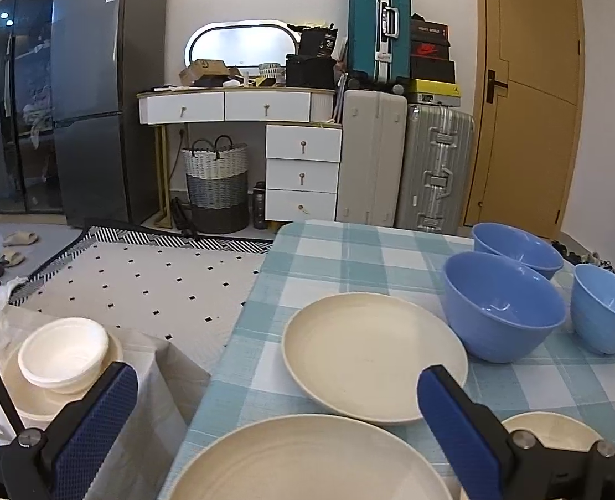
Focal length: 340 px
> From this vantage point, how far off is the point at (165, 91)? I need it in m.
1.693 m.
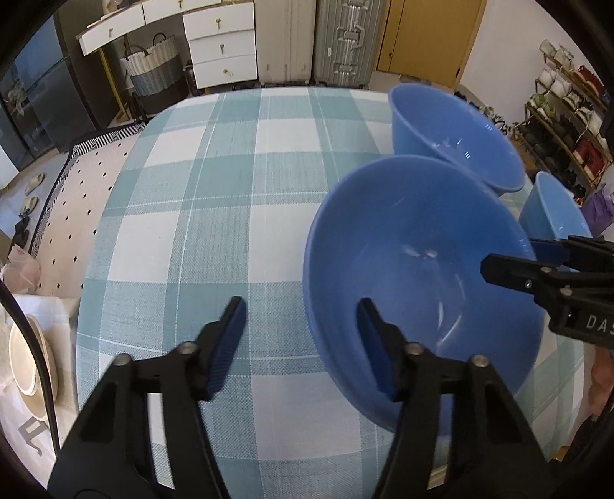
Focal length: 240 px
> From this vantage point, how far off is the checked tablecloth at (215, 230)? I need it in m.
0.229 m.
